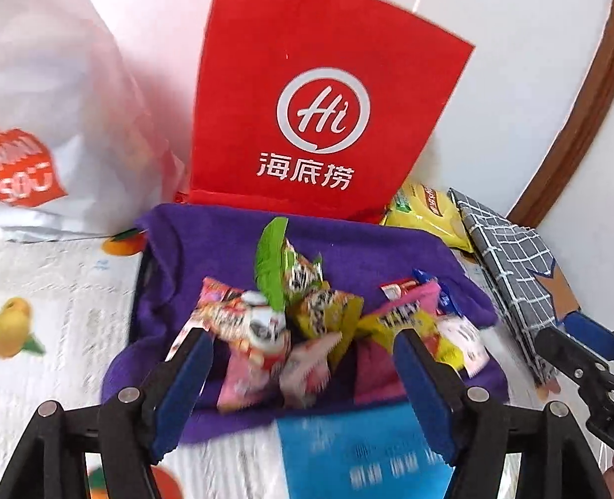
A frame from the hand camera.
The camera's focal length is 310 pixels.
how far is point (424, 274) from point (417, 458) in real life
0.202 m.
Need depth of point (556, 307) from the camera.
0.399 m.
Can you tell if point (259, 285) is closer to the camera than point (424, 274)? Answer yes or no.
Yes.
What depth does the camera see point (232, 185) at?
0.295 m.
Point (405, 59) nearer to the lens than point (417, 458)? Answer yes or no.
No.
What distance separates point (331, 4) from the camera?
0.177 m.
